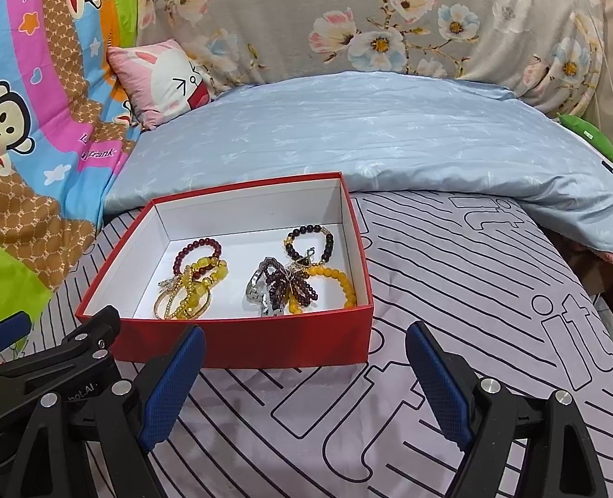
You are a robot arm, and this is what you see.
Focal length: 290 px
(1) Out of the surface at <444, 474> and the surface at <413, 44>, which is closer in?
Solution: surface at <444, 474>
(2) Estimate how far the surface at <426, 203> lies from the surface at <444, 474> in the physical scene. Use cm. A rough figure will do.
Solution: 31
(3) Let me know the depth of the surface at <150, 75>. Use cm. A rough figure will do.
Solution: 70
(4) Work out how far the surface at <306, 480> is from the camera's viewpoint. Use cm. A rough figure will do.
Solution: 14
